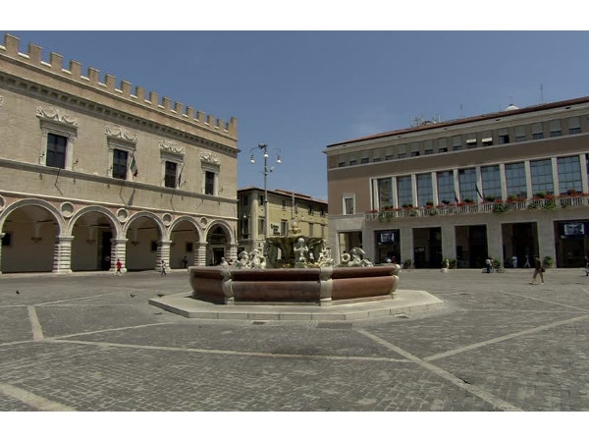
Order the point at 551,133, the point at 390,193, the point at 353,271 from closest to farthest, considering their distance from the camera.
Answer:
the point at 353,271, the point at 551,133, the point at 390,193

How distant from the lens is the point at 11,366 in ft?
15.6

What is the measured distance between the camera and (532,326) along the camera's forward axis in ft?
27.0

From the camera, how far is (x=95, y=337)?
23.3 ft

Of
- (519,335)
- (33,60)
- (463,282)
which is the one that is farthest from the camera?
(33,60)

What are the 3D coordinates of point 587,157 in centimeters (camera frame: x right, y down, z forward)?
(2641, -571, 3585)

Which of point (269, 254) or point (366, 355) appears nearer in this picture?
point (366, 355)

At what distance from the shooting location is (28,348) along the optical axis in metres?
5.77

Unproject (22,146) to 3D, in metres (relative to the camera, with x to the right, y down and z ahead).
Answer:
(-18.68, -5.08, 26.23)

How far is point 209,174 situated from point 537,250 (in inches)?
1361

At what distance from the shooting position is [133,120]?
3464 centimetres

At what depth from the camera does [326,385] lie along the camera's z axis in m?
4.55

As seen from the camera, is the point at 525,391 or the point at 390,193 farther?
the point at 390,193

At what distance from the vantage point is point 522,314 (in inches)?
391

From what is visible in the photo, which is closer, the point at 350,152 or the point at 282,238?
the point at 282,238

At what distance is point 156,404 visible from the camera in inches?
156

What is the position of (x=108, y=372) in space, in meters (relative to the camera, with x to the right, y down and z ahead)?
(-2.39, 1.94, 4.93)

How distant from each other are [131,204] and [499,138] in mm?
35923

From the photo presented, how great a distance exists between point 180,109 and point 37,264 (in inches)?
764

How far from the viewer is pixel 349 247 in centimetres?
4960

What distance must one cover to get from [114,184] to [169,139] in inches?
310

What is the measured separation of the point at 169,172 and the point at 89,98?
9.57 metres

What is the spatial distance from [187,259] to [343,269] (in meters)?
33.7
